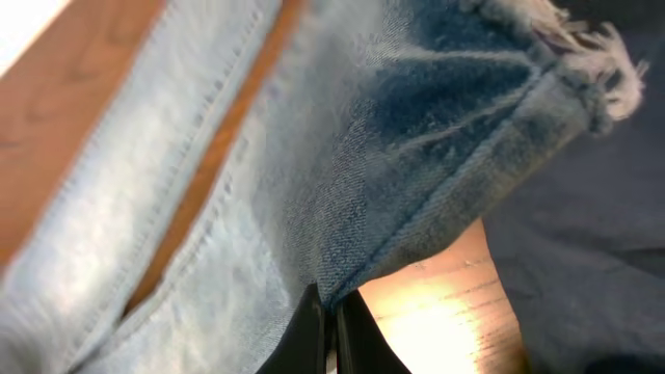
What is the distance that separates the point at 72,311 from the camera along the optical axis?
0.48 m

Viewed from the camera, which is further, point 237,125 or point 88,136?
point 88,136

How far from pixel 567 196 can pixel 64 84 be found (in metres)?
0.66

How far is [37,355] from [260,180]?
432 millimetres

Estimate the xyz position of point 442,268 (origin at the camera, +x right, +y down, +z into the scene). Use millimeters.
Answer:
(110, 81, 328)

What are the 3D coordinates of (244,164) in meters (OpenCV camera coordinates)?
(-0.099, -0.025, 0.397)

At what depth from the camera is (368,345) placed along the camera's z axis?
0.209 feet

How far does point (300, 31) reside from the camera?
1.203 ft

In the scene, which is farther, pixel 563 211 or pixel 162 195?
pixel 162 195

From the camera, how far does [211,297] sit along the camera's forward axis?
16.29 inches

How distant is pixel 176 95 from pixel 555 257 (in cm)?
45.1

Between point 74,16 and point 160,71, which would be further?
point 74,16

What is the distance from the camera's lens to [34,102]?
52.8 centimetres

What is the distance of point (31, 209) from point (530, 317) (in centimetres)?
70.3

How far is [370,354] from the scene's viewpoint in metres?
0.06

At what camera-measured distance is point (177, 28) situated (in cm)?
43.0

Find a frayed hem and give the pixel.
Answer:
[587, 62]

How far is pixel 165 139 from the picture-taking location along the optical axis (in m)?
0.44
